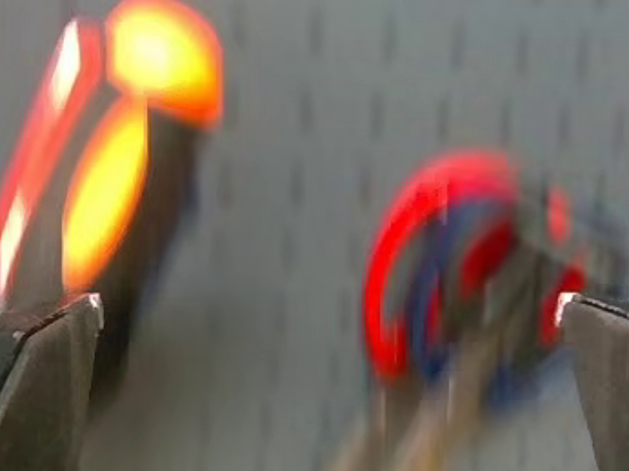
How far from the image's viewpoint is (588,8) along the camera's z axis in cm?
27.5

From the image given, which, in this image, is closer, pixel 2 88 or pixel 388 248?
pixel 2 88

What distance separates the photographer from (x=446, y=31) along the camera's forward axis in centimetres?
25.8

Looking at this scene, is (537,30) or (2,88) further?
(537,30)

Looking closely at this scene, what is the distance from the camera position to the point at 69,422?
0.090 metres

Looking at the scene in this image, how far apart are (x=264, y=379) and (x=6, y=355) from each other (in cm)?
20.7

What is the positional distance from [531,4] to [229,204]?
13.1cm

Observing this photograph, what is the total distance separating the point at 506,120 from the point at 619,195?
2.80 inches

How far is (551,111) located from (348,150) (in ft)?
0.282

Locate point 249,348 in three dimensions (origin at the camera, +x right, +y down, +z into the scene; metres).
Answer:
(-0.025, 0.043, 0.272)

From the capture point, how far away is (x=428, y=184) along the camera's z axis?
27.5cm

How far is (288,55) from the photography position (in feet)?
0.791

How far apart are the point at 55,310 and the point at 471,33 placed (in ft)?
0.688

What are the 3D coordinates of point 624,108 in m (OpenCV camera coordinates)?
(0.125, -0.051, 0.298)

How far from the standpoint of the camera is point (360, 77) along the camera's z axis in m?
0.253

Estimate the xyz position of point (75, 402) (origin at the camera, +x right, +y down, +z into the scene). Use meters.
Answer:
(-0.032, 0.023, 0.094)

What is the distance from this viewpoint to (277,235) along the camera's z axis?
0.260 meters

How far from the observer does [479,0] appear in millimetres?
258

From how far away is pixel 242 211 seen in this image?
25.3 centimetres

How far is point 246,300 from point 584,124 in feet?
0.499
